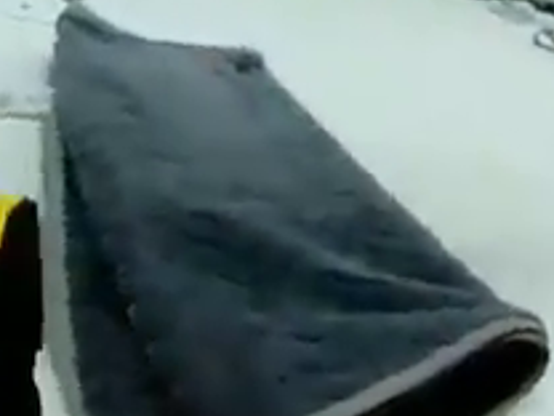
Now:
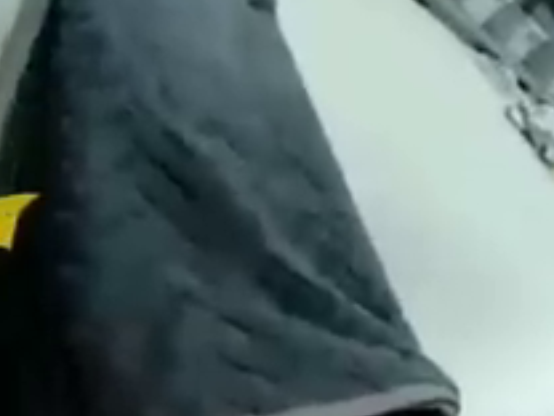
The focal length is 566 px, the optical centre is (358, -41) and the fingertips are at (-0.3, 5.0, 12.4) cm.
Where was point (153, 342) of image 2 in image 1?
[236, 374]
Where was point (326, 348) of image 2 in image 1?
[392, 327]
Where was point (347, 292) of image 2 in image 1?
[402, 273]
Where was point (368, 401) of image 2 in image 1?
[441, 356]
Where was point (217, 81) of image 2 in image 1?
[228, 151]
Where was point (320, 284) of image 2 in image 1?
[375, 276]
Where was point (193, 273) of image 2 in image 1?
[255, 310]
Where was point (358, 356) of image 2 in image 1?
[423, 323]
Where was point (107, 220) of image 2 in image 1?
[171, 297]
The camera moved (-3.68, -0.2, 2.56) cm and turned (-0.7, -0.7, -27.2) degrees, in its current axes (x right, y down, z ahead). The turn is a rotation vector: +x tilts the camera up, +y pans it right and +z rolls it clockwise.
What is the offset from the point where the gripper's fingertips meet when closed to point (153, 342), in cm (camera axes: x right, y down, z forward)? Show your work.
Same point in image 1: (236, 374)
Lens distortion: too large to triangulate
Depth by eye: about 11.1 cm
Right of the camera: about -5.1 cm
Down from the camera: about 9.6 cm
From the fingertips = (right, down, depth) - fingertips = (-5.1, 9.6, 11.1) - (-0.3, 5.0, 12.4) = (-4.8, 4.6, -1.3) cm
Between the fingers? no
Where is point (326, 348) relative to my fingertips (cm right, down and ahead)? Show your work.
Same point in image 1: (392, 327)
Lens distortion: too large to triangulate
Depth by eye: about 14.7 cm
Right of the camera: about -1.0 cm
Down from the camera: about 12.2 cm
From the fingertips = (right, down, depth) - fingertips = (-1.0, 12.2, 14.7) - (-0.3, 5.0, 12.4) = (-0.7, 7.2, 2.3) cm
Between the fingers? no
